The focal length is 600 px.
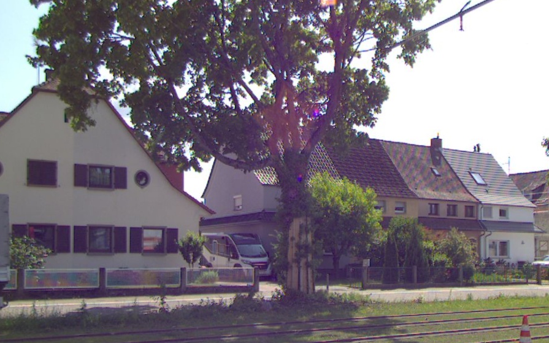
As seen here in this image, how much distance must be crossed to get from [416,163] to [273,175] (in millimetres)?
31469

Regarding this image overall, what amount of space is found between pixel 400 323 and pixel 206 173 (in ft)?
107

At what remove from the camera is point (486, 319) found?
13243 millimetres

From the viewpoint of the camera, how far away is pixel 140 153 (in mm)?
29749

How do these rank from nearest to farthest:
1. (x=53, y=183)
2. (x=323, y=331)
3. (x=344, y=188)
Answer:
(x=323, y=331) → (x=53, y=183) → (x=344, y=188)

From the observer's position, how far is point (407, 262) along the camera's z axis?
30277 millimetres

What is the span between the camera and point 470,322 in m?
12.9

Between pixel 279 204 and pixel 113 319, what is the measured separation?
6.95 m

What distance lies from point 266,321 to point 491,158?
4595 centimetres

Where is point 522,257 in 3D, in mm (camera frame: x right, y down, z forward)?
(17238, 5732, 41428)

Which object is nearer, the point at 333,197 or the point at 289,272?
the point at 289,272

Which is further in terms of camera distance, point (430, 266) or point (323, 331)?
point (430, 266)

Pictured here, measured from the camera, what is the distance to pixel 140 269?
27653 millimetres

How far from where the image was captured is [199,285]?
24151 millimetres

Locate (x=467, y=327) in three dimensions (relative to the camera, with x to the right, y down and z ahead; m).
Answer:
(3.94, 3.04, 12.01)

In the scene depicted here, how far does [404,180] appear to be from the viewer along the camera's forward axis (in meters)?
45.2

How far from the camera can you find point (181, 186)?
30413 mm

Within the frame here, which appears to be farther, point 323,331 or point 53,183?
point 53,183

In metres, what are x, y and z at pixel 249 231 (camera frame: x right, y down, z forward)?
(-1.47, 3.45, 36.11)

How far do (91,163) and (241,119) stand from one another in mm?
13708

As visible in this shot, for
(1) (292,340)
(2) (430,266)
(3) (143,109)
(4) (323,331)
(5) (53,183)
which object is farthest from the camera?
(2) (430,266)

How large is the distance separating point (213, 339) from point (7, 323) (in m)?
4.40

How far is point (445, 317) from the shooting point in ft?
45.4
